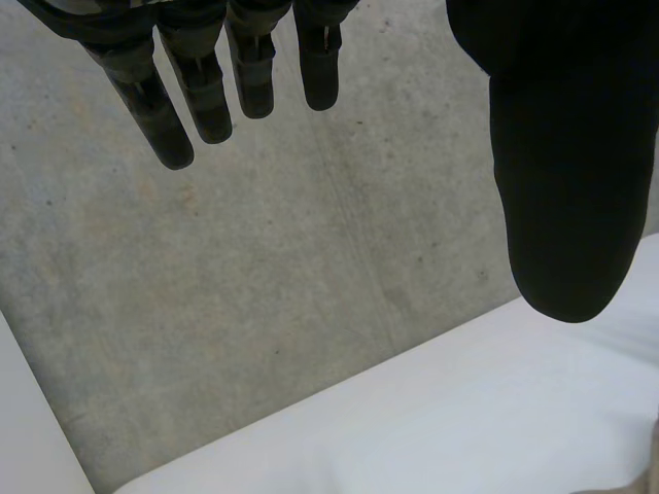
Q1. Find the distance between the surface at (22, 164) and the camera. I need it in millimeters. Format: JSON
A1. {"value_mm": 613}

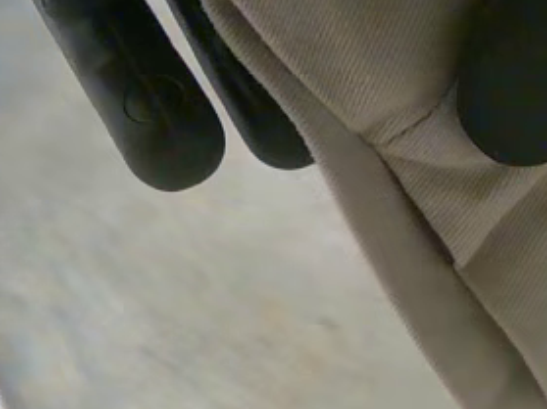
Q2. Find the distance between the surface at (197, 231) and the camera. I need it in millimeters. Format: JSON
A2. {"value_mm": 795}

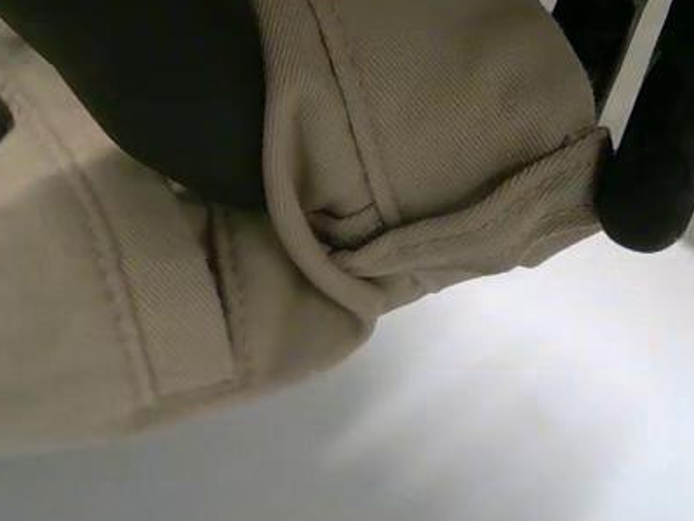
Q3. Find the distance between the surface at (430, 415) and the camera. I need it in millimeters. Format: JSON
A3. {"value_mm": 285}

